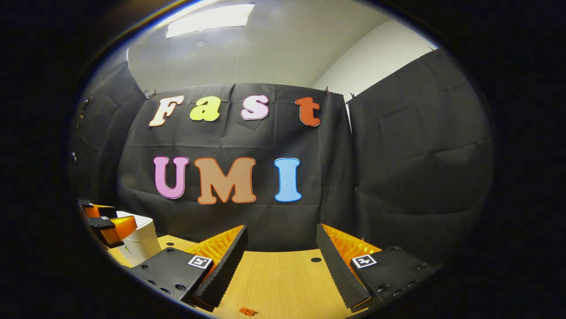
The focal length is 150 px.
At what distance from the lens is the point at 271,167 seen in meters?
0.817

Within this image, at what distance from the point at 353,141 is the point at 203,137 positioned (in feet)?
3.306

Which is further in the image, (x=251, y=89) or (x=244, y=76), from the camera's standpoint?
(x=244, y=76)

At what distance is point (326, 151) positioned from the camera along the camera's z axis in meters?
0.862

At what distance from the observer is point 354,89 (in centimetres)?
105.4

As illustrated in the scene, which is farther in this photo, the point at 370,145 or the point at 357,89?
the point at 357,89

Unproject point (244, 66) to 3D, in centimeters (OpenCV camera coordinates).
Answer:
(-50.5, -176.6, 155.1)

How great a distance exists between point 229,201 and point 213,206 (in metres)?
0.104

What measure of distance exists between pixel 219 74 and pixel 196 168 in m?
1.974

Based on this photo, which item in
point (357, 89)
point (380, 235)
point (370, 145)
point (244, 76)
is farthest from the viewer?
point (244, 76)

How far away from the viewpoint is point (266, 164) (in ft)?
2.681

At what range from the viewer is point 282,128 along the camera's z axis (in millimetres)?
871

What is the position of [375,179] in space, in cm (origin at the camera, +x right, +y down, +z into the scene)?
(56.4, 4.2, 72.6)

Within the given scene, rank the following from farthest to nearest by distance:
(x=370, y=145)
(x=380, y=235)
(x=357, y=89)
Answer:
(x=357, y=89), (x=370, y=145), (x=380, y=235)

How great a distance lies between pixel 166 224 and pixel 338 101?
1.662 m

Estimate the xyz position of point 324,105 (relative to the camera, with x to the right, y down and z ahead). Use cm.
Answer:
(35.3, -60.2, 99.3)

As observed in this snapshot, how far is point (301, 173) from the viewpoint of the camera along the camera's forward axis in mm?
827

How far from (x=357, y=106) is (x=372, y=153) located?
468 mm

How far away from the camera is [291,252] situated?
28.28 inches

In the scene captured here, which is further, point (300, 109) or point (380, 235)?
point (300, 109)

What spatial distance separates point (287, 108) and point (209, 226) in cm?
99.4

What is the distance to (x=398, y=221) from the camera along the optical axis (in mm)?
535

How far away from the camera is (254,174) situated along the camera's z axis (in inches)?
31.48
